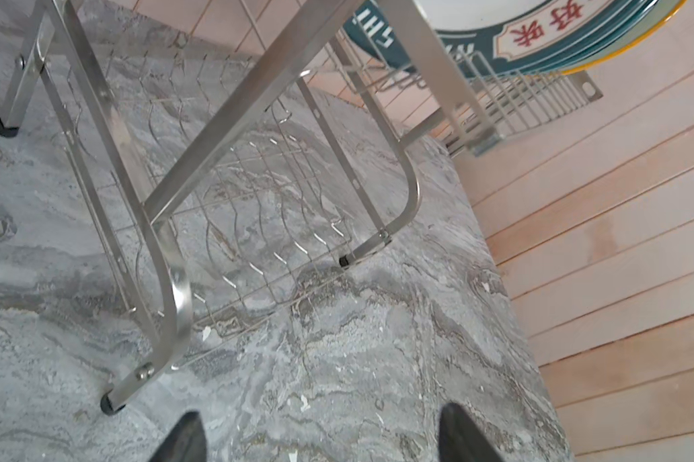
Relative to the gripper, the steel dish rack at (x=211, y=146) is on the left.
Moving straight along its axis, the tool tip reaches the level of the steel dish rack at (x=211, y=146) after 0.129 metres.
